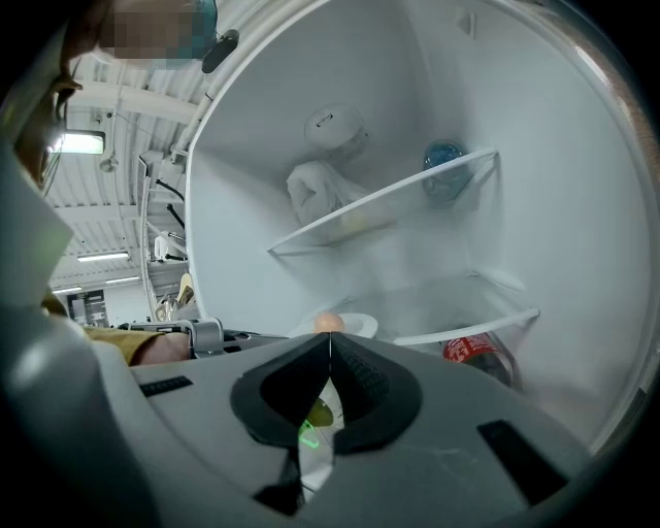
Prompt: Tell me the distance from the viewpoint to the surface at (368, 364). Measure in centimeters. Roughly is fine. Number only.
Response: 7

Prompt: Need depth of the surface at (266, 178) from the camera. Measure in centimeters. Roughly is fine. Number only.
Response: 35

Prompt: How far does the camera sit from the white bag near (322, 195) (centimeters)? Roughly is fine. Number only.
Response: 36

